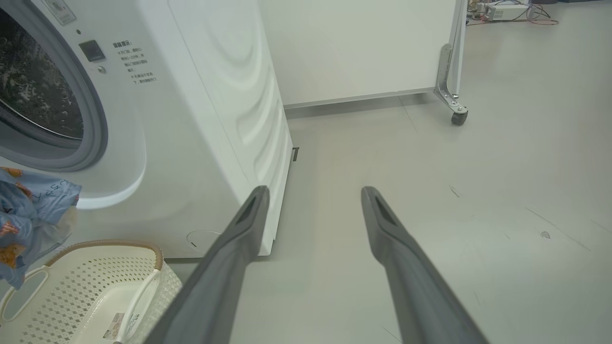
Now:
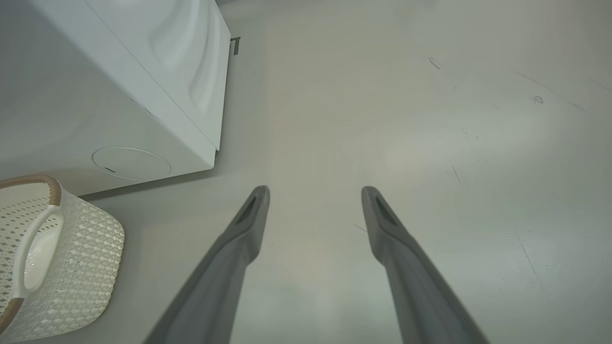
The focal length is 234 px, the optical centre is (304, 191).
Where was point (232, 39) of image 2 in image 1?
[293, 148]
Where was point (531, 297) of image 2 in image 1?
out of view
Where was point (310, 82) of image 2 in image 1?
[352, 193]
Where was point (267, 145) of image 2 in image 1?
[313, 241]
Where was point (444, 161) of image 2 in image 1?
[464, 279]
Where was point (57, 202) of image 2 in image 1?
[160, 268]
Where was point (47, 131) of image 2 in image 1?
[169, 215]
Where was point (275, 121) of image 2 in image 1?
[321, 221]
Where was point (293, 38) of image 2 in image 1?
[340, 156]
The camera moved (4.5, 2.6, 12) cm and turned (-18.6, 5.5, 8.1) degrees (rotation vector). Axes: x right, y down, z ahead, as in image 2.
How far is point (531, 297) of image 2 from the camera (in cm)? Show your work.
In image 1: out of view, so can't triangulate
Estimated depth ≈ 28.1 cm
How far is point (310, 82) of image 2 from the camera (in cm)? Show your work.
In image 1: (352, 193)
Lens distortion: small
With the camera's turn undone = (352, 193) rotated by (18.6, -5.5, -8.1) degrees = (325, 110)
Disparity in y = 110 - 82 = 28 px
Pixels from centre = 110 - 191 = -81 px
Depth = (focal length * move down - pixels from centre * move ahead) / disparity = (234 * 2.6 - (-81) * 12) / 28 = (608.4 - (-972)) / 28 = 1580.4 / 28 = 56.4 cm
